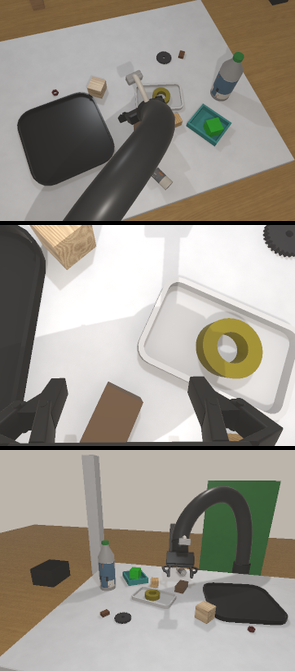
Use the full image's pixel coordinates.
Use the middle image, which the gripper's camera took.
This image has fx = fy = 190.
Am I supposed to move up or down in my camera frame to point at the gear?
up
Would a 3 centimetres advance of the TCP along its approach vector fall short of the roll of tape? Yes or no?
Yes.
sideways and vertical correction to aim the gripper at the tray near x=197, y=313 in centimetres?
right 8.3, up 0.9
does the tool need to go right to center on the gear
Yes or no?
Yes.
